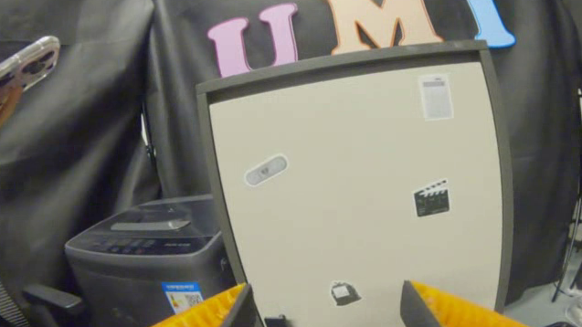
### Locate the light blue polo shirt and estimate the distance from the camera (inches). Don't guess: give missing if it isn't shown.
missing

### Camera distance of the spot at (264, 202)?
11.5 inches

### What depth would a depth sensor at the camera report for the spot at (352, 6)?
29.7 inches

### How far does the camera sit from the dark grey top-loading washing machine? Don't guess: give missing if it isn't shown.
14.7 inches

